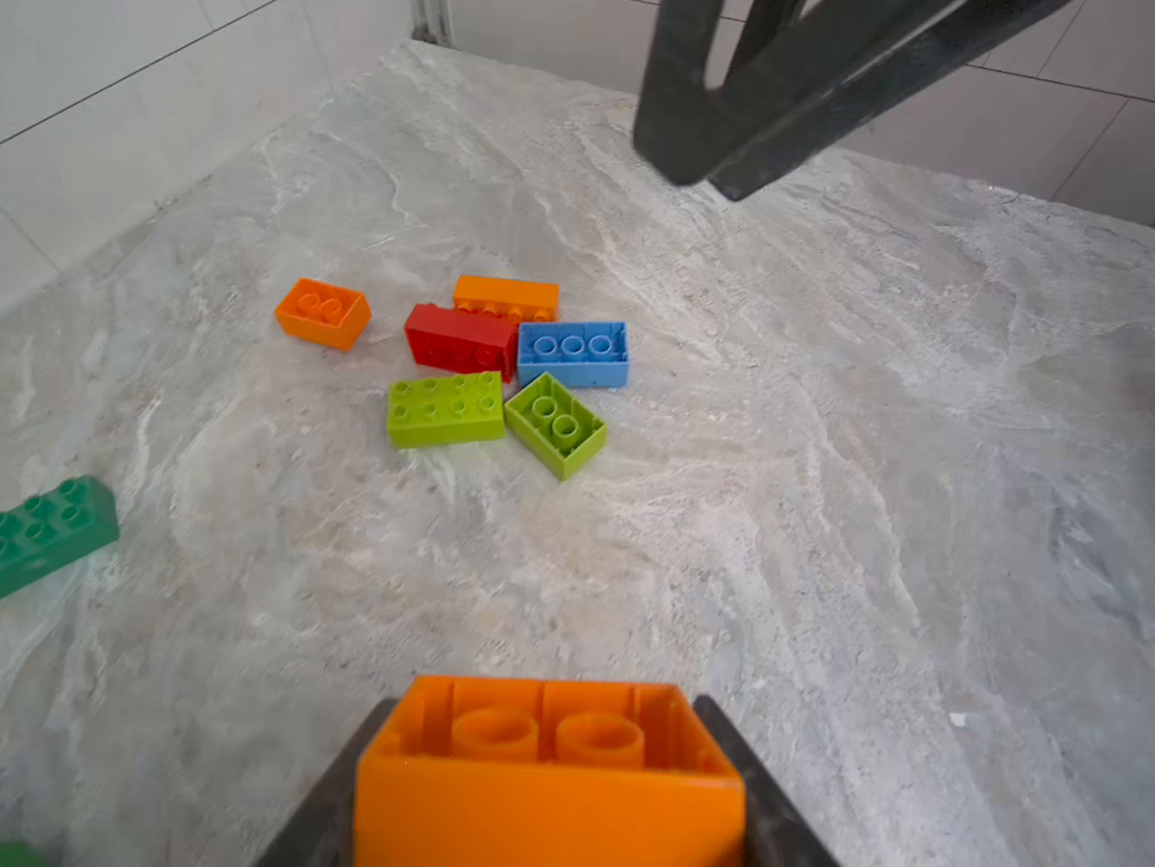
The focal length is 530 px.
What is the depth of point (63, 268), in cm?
38.9
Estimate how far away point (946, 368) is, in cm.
30.9
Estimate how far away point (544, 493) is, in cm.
27.2
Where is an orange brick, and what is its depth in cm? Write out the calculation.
Location: (548, 788)
Endpoints: (358, 771), (737, 771)
Span in the image = 737 - 358 = 379 px
Physical span ≈ 4.7 cm
Depth = focal length * physical span / span in the image = 530 * 4.7 / 379 = 6.6 cm
